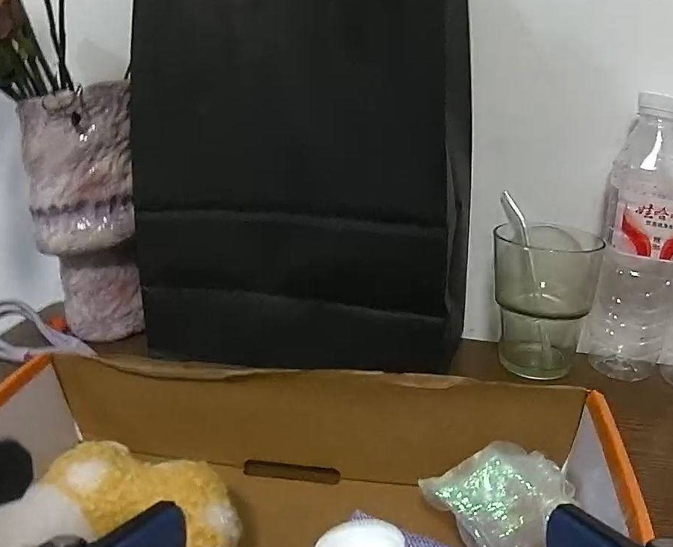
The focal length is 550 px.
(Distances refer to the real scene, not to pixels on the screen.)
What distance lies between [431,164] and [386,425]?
159 millimetres

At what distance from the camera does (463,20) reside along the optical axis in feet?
1.18

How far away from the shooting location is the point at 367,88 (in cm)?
34.1

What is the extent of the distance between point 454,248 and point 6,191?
0.60 m

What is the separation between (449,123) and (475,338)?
0.22 metres

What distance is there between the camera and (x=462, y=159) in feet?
1.27

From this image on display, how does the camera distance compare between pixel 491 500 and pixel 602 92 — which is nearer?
pixel 491 500

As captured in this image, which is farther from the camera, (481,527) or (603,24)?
(603,24)

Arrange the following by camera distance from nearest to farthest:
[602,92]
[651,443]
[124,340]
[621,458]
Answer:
[621,458], [651,443], [602,92], [124,340]

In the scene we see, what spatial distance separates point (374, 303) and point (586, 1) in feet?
0.95

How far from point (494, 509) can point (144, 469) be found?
0.16m

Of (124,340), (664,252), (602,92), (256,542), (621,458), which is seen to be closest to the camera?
(621,458)

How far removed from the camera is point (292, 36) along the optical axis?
0.35 meters

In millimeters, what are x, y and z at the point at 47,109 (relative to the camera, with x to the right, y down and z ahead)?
(-243, -148, 413)

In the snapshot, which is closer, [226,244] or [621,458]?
[621,458]

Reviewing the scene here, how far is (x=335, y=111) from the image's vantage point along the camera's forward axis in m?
0.35

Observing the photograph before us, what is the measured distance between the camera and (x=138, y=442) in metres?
0.33

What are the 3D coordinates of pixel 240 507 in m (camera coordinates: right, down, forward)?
(-0.055, 0.127, 0.283)

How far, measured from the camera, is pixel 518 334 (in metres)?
0.40

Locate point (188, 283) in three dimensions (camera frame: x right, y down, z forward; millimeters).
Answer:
(-117, 6, 433)

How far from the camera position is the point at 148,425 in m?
0.32

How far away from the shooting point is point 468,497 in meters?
0.22

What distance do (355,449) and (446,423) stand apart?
5.3cm
